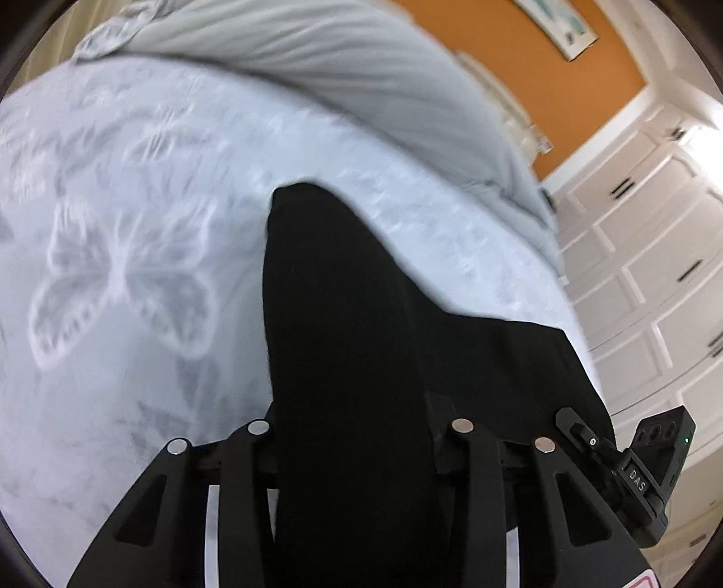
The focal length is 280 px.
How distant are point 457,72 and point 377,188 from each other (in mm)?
389

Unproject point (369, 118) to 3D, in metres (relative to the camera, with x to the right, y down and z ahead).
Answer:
(0.013, -0.388, 0.492)

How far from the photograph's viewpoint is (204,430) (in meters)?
0.12

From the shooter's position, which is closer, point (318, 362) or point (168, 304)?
point (318, 362)

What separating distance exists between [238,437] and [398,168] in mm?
502

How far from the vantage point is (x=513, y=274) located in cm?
54.4

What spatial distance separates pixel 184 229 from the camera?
16.6 cm

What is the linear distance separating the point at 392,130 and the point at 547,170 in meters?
1.82

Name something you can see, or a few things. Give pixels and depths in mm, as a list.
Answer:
- grey duvet (326, 73): 393 mm
- black pants (343, 326): 112 mm

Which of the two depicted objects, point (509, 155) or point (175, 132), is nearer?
point (175, 132)

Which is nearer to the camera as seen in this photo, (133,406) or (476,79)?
(133,406)

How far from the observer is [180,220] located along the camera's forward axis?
16.7 cm

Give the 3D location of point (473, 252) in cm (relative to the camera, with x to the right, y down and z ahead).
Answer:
(19.2, -9.1, 45.5)

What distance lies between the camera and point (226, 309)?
15.9 centimetres

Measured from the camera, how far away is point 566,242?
5.032 ft

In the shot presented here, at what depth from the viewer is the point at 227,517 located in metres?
0.04

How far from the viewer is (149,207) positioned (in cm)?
15.4

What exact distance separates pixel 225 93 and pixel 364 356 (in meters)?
0.45
